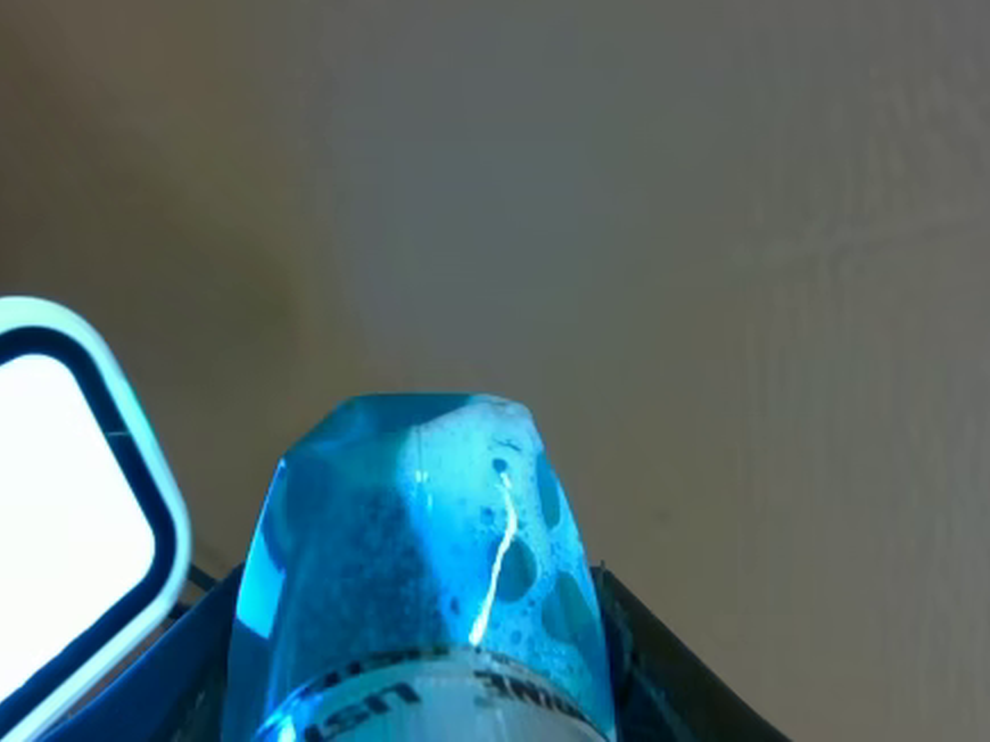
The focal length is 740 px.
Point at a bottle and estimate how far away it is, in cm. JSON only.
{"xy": [419, 631], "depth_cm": 7.5}
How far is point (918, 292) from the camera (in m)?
0.201
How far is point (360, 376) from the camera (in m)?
0.245
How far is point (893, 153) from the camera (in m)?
0.187
